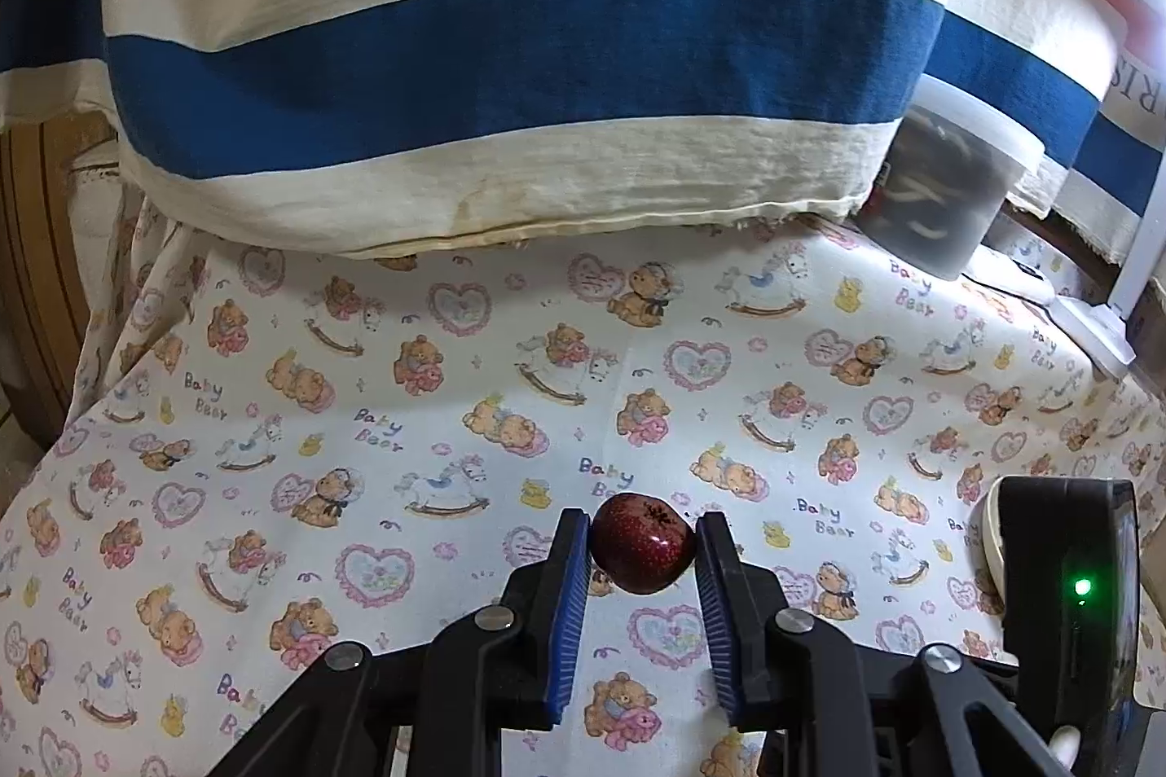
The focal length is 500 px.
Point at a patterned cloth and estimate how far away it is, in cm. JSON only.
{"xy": [302, 453], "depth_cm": 22.6}
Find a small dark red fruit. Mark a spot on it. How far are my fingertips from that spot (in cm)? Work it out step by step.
Where the fingertips would meet: pixel (635, 526), depth ≈ 13.1 cm
Small dark red fruit: pixel (641, 541), depth ≈ 11.1 cm
Forward = object depth − fingertip depth = 11.1 − 13.1 = -2.0 cm
Right of the fingertips ≈ 0.1 cm
Down from the fingertips ≈ -0.1 cm
Total distance = √(forward² + right² + down²) = √((-2.0)² + 0.1² + (-0.1)²) = 2.0 cm
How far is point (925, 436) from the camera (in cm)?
30.4
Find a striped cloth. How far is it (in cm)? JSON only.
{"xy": [329, 52], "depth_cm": 12.8}
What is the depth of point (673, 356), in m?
0.271
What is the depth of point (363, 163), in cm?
15.7
